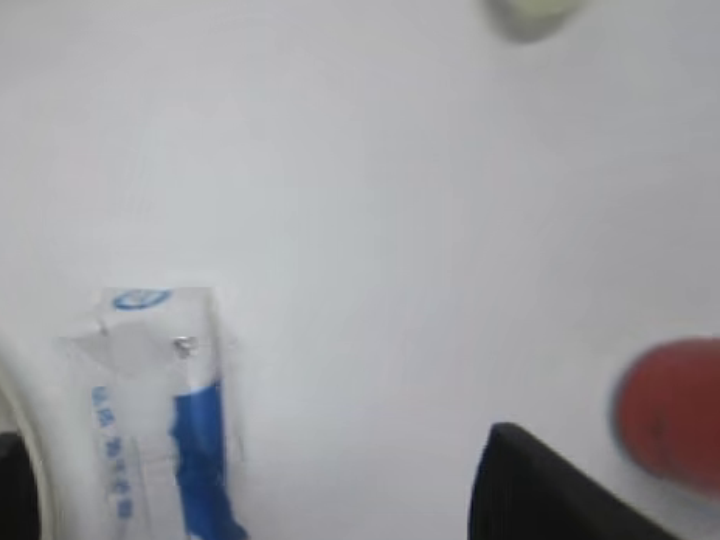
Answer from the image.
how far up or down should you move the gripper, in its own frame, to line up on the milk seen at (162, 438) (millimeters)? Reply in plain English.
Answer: The gripper's vertical error to the milk seen at (162, 438), expressed in its own frame, is 82 mm down.
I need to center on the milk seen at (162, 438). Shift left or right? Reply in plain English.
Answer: Measured against the claw, the milk seen at (162, 438) lies left.
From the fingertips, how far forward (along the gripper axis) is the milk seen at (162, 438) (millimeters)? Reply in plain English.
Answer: Measured along the approach axis, the fingertips are short of the milk seen at (162, 438) by 147 mm.
